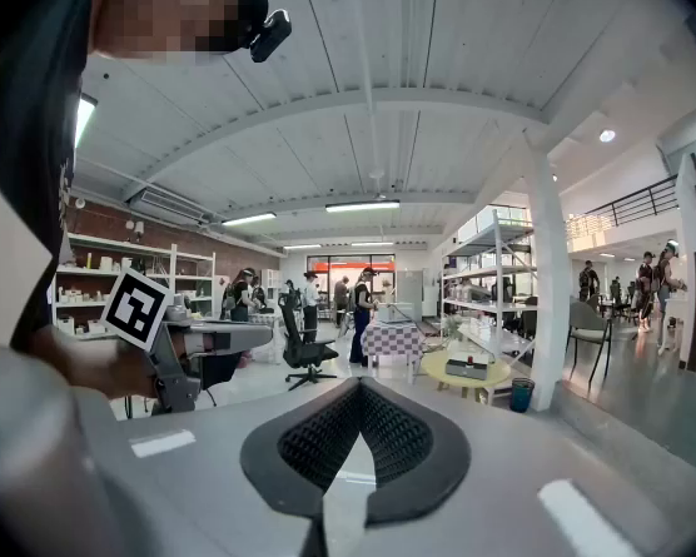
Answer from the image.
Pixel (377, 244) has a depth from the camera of 4.93 metres.
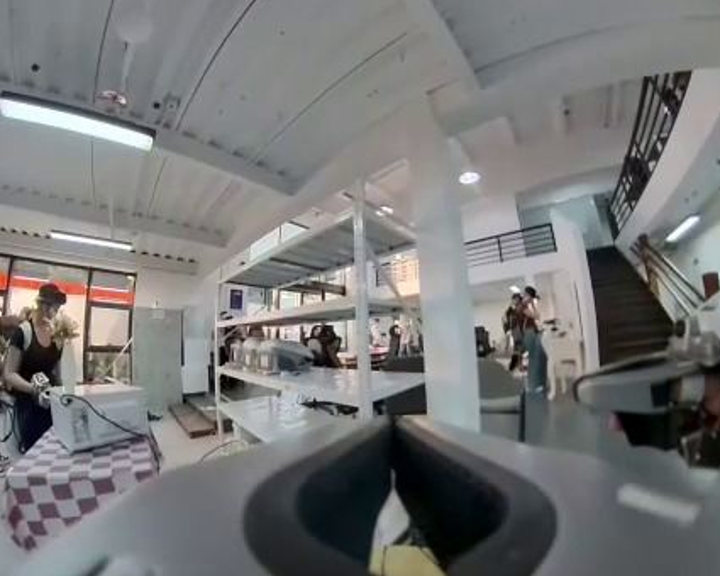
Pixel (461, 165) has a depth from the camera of 5.99 metres.
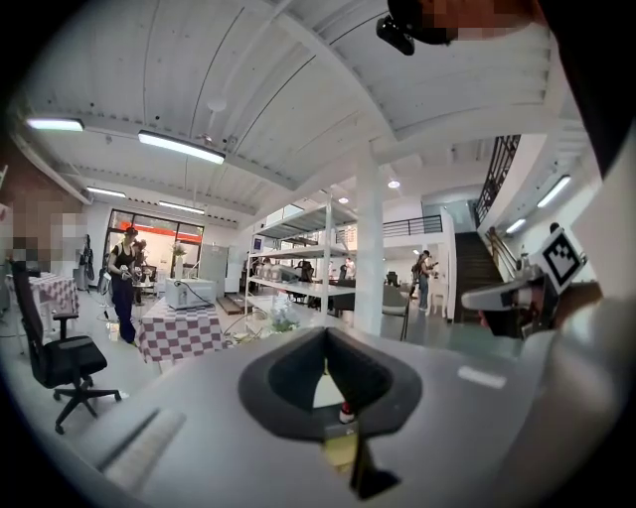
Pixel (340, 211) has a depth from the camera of 1.56 metres.
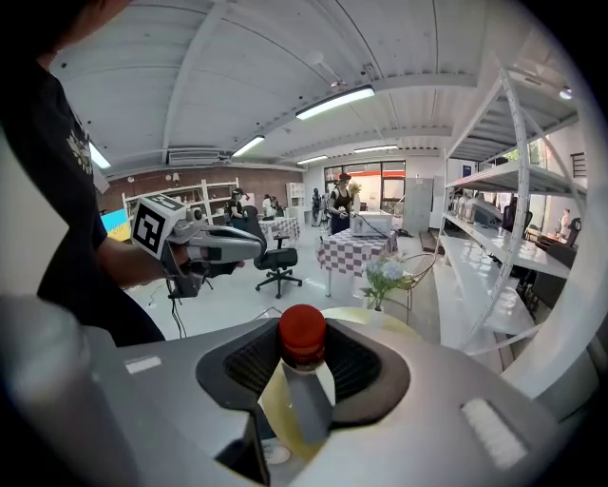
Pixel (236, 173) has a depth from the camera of 4.30 metres.
